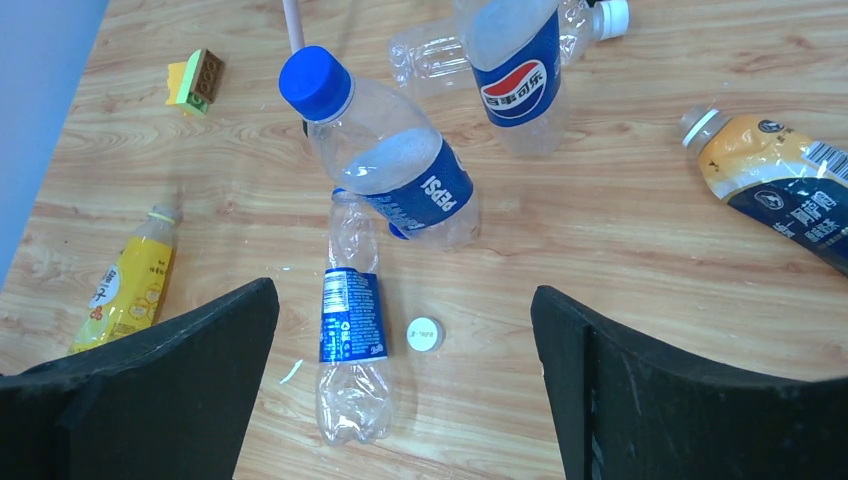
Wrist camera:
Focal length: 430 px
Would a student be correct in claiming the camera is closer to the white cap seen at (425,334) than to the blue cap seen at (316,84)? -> No
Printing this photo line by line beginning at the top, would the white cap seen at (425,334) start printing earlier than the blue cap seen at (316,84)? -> No
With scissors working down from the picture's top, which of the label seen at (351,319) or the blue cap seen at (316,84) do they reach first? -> The blue cap
